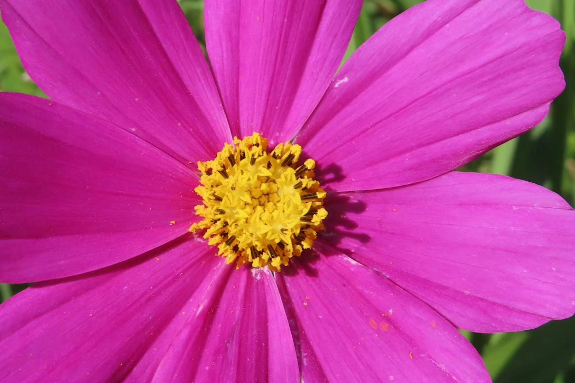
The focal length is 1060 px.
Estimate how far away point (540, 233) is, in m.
0.106
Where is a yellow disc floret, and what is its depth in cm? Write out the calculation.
Position in the image: (260, 203)
Edges: (223, 149), (298, 255)
Apparent span = sqrt((298 - 223)**2 + (255 - 149)**2) = 130 px
Real span ~ 1.4 cm
Distance from the camera = focal length * real span / apparent span = 1060 * 1.4 / 130 = 11.4 cm
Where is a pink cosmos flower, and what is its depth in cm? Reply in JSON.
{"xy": [253, 209], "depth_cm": 11.3}
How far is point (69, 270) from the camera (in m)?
0.104
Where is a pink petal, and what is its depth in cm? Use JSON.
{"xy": [35, 186], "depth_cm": 10.5}
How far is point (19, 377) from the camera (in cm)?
10.1
